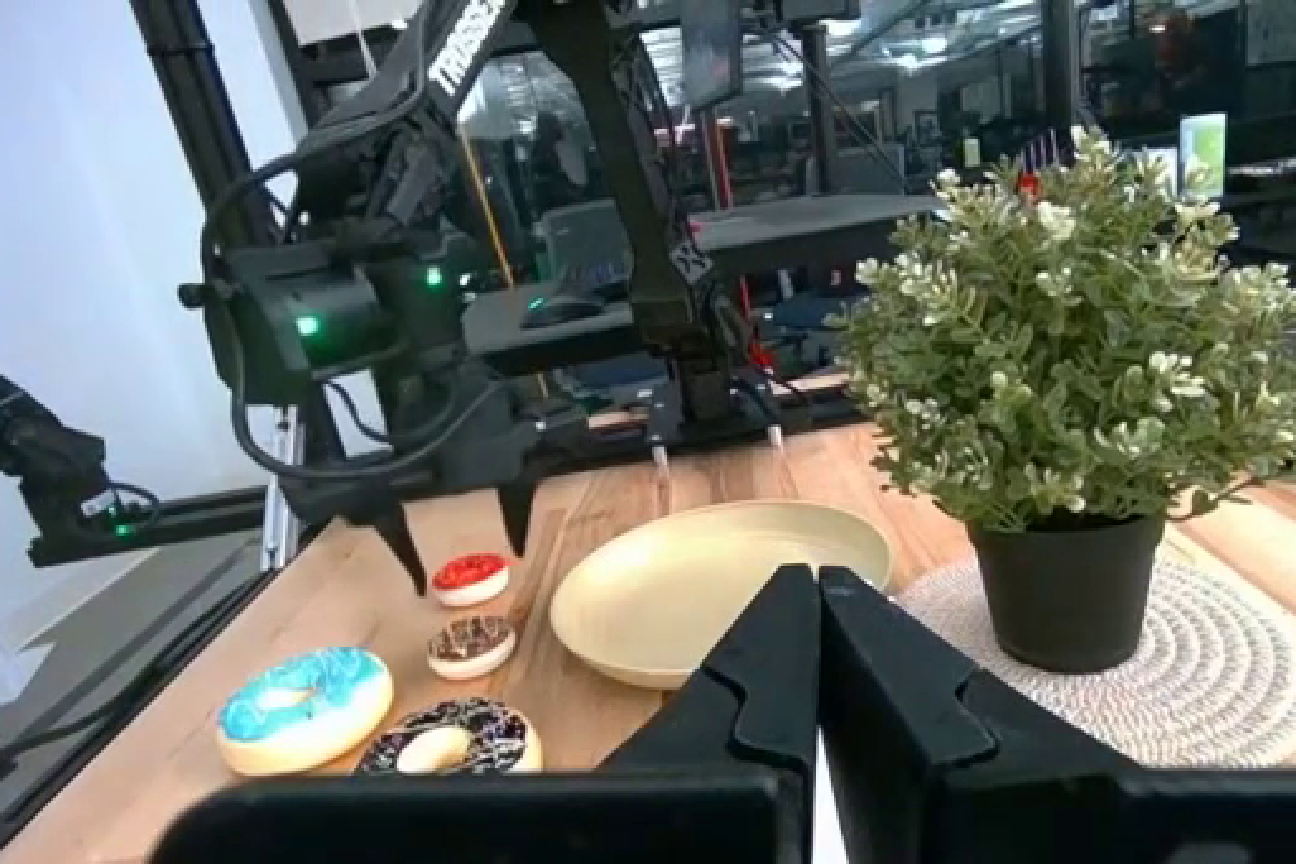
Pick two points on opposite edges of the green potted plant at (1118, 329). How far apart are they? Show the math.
Physical span ≈ 16.8 cm
Edges: (942, 509), (1229, 217)
Apparent span = sqrt((1229 - 942)^2 + (509 - 217)^2) = 409 px
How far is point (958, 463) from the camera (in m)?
0.30
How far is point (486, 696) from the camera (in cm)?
44.8
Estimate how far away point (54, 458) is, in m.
0.73
